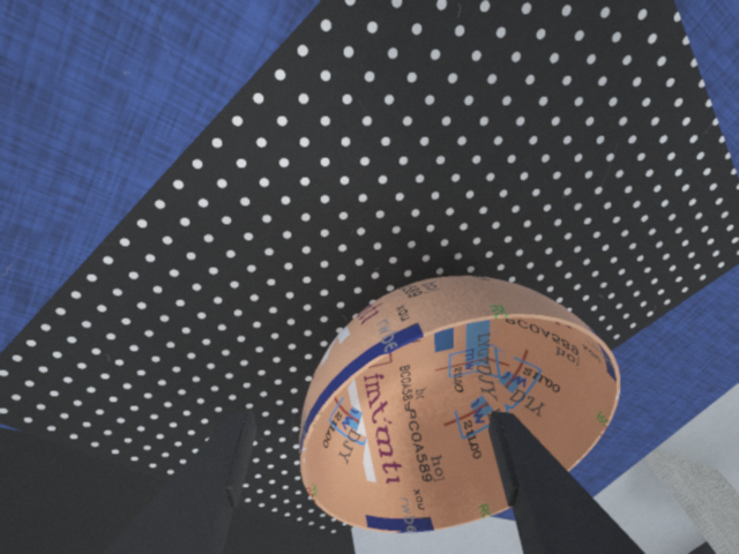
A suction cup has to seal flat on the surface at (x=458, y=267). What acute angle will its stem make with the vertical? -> 0°
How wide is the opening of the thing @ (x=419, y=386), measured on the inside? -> 15.8 centimeters
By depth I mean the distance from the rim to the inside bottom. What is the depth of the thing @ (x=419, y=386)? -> 6.9 centimeters
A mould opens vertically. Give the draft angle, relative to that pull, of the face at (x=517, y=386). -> 36°
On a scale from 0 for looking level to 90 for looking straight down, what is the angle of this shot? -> 54°
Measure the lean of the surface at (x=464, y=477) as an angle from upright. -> 16°
